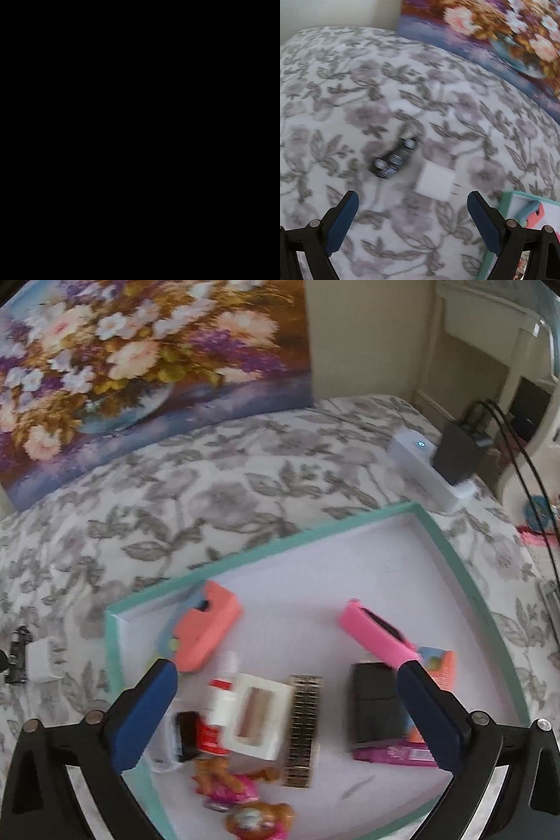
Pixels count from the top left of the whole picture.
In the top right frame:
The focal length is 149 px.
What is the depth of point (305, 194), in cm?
16.9
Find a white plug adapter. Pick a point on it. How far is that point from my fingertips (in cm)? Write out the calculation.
Where the fingertips would meet: pixel (411, 190), depth ≈ 13.1 cm
White plug adapter: pixel (435, 181), depth ≈ 17.1 cm
Forward = object depth - fingertip depth = 17.1 - 13.1 = 4.0 cm
Right of the fingertips ≈ 2.8 cm
Down from the fingertips ≈ -0.1 cm
Distance = sqrt(forward^2 + right^2 + down^2) = sqrt(4.0^2 + 2.8^2 + (-0.1)^2) = 4.9 cm
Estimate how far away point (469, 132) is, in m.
0.224
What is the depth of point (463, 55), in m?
0.290
